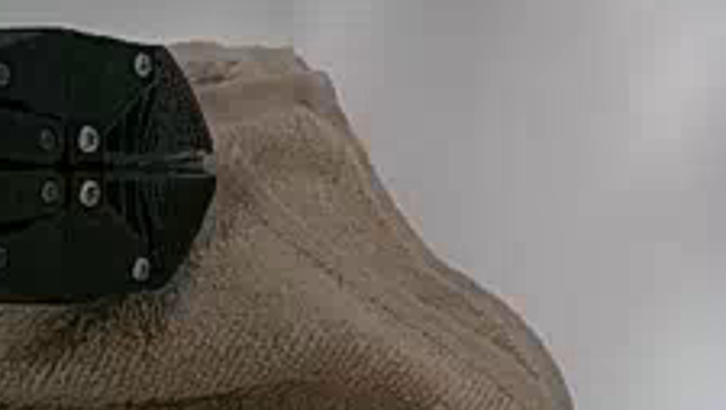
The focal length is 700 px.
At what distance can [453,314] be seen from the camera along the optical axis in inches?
9.30

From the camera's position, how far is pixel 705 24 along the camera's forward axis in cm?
51.3

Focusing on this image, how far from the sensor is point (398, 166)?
12.05 inches

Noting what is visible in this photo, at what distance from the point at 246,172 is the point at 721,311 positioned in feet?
0.726

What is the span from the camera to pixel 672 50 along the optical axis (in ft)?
1.520

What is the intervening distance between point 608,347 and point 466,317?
76 millimetres

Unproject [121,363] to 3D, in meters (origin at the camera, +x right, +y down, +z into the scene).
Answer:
(-0.062, 0.041, 0.194)

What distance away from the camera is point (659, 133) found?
1.274 feet

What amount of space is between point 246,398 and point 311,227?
0.193ft

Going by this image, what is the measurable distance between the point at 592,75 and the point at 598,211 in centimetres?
11.6

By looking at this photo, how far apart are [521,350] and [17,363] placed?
0.484ft

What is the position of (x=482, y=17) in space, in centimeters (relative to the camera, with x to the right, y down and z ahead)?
(7.2, -11.3, 41.0)

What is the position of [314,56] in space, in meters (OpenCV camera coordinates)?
(-0.022, -0.072, 0.338)

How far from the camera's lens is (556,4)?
0.451 meters

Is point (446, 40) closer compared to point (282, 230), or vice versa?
point (282, 230)

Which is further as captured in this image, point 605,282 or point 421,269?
point 605,282

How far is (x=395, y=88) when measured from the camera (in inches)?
13.41

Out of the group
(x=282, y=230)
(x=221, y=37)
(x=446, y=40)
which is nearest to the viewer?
(x=282, y=230)

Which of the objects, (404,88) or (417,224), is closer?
(417,224)

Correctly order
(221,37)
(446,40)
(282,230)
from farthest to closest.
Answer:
(446,40) → (221,37) → (282,230)

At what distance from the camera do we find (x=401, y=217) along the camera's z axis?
26.2 cm

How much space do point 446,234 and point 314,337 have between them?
10.1cm

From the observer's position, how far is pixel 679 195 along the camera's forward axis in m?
0.355
